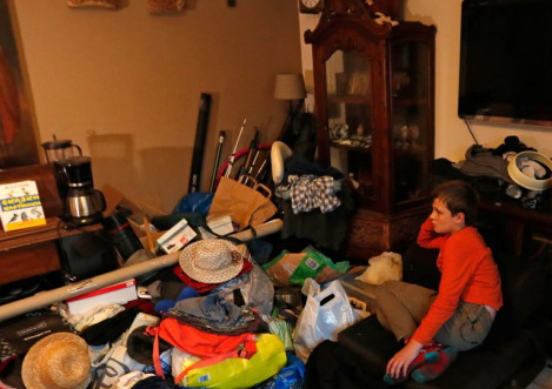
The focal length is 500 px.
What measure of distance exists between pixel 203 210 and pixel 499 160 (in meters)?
1.67

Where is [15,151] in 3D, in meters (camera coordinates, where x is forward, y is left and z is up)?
(2.55, 1.34, 0.22)

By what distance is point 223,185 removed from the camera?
295 cm

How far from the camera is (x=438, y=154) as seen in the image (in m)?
2.86

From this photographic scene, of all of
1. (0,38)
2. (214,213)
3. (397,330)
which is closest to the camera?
(397,330)

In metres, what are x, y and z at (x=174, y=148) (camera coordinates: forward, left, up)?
(3.10, 0.63, 0.29)

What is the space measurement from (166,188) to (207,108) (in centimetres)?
57

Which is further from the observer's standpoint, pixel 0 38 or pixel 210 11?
pixel 210 11

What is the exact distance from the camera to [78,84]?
269cm

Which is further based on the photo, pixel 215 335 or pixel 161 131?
pixel 161 131

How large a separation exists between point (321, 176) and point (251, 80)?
1026 mm

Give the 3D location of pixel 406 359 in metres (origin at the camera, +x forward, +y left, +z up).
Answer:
(1.75, -0.46, -0.58)

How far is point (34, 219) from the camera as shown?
2.20 m

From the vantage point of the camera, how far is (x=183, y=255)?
7.88ft

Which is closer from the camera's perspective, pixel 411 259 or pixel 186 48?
pixel 411 259

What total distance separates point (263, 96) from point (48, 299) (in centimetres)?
192

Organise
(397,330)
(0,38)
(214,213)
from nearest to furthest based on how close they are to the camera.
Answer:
(397,330)
(0,38)
(214,213)

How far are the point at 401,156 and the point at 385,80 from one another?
45 centimetres

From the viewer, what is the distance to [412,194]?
9.20ft

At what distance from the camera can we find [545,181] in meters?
2.16

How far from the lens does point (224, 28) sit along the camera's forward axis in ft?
10.4

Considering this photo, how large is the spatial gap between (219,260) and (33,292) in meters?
0.93

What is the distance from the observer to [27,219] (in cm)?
219
